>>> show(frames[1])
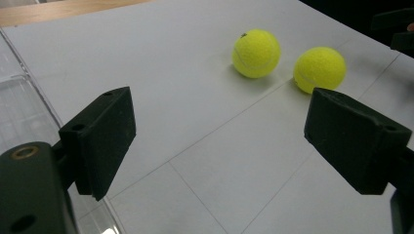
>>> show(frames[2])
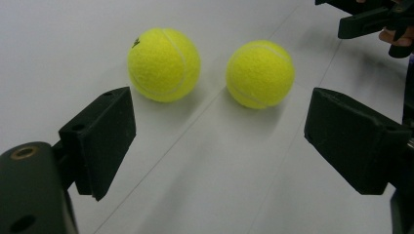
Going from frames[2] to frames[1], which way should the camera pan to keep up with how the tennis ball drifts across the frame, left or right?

right

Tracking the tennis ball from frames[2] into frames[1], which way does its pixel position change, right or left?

right

